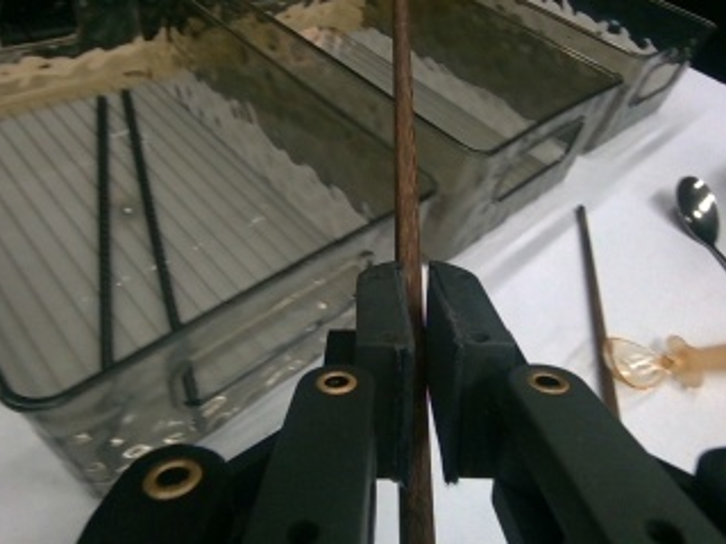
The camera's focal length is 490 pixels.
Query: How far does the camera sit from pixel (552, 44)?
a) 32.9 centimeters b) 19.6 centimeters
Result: a
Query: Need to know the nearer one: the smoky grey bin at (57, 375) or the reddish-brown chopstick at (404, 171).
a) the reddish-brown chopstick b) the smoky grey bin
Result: a
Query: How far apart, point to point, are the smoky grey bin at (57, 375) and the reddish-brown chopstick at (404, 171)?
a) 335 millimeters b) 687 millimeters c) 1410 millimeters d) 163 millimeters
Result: d
